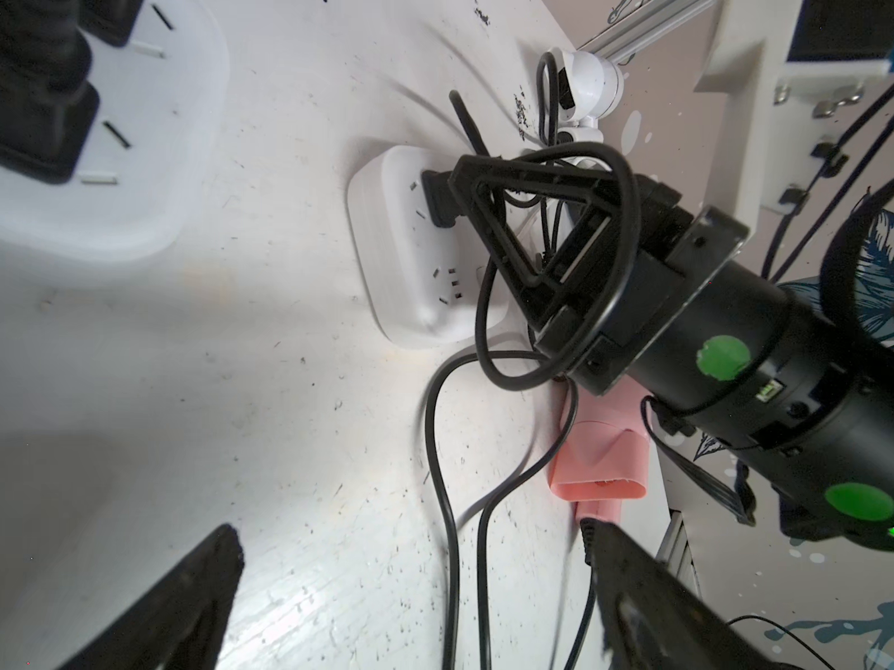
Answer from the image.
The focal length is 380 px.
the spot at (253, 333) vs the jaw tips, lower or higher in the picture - higher
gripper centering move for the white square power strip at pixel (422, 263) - 0.4 cm right and 3.2 cm up
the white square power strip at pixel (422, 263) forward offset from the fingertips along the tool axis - 11.3 cm
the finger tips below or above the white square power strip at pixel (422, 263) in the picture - below
